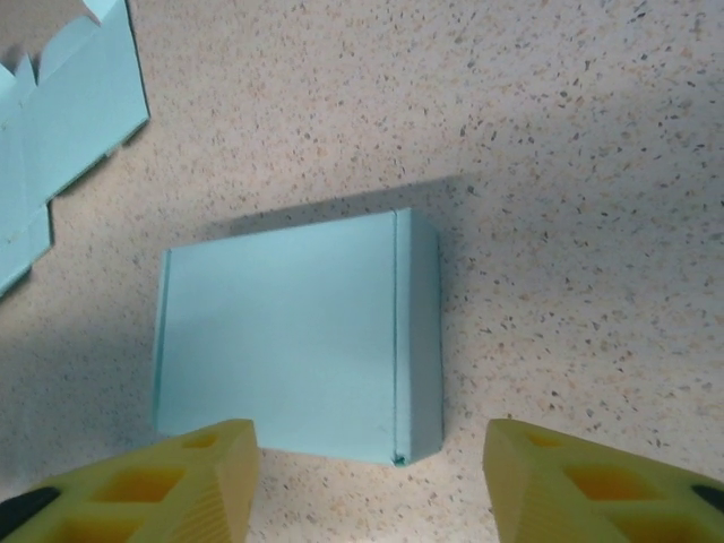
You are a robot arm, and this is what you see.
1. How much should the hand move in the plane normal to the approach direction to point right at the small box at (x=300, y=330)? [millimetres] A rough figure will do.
Left by 30 mm and down by 38 mm.
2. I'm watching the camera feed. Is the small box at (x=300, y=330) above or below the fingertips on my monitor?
Above.
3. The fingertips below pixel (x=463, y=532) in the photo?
No.
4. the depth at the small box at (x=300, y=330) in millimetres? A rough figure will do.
199 mm.
